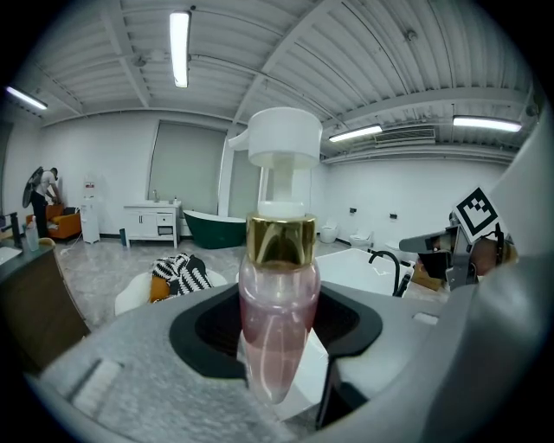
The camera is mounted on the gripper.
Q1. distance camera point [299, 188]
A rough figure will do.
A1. ~3.92m

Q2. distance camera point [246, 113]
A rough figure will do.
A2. ~2.46m

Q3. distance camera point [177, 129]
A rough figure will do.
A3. ~2.09m

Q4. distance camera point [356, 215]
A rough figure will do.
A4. ~3.54m

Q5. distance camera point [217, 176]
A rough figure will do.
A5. ~2.78m

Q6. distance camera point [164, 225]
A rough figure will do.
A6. ~1.91m

